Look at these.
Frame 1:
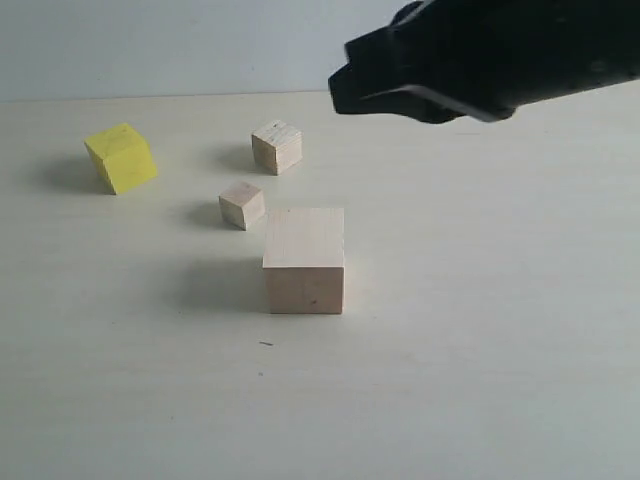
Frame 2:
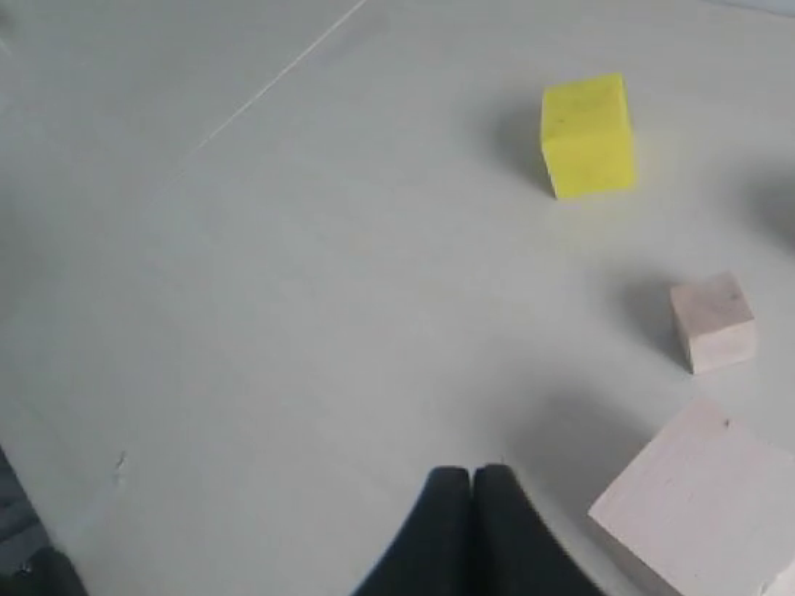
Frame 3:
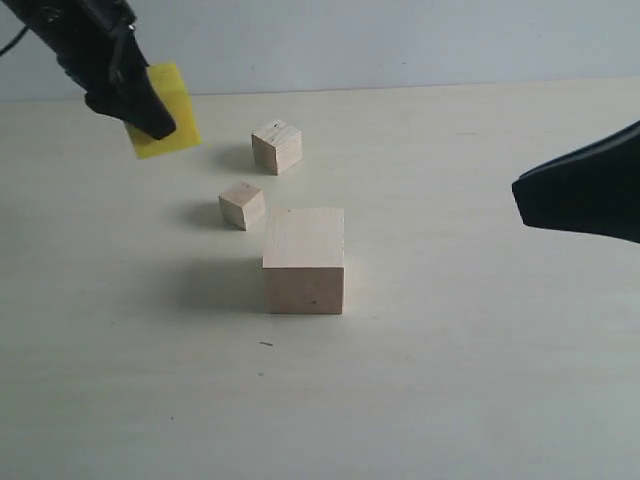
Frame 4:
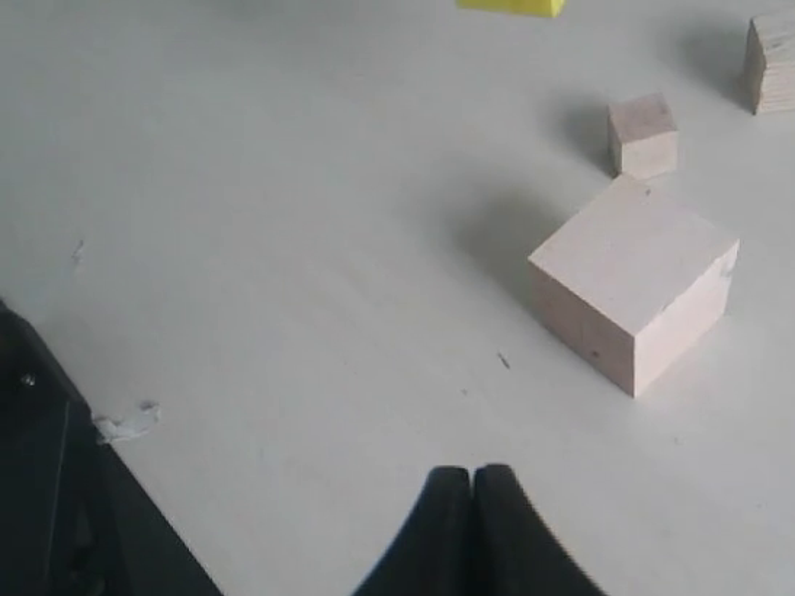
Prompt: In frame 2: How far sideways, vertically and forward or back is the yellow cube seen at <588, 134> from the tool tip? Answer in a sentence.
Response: The move is 95 mm right, 19 mm up and 435 mm forward.

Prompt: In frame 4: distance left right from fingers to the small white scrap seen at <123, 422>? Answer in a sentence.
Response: It's 230 mm left.

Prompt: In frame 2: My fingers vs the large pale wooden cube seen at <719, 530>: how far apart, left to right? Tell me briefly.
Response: 112 mm right, more or less.

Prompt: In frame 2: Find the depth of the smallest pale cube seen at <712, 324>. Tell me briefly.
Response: 418 mm.

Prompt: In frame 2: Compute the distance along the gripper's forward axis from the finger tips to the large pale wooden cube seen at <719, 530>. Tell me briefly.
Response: 160 mm more.

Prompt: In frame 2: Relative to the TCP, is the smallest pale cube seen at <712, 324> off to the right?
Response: yes

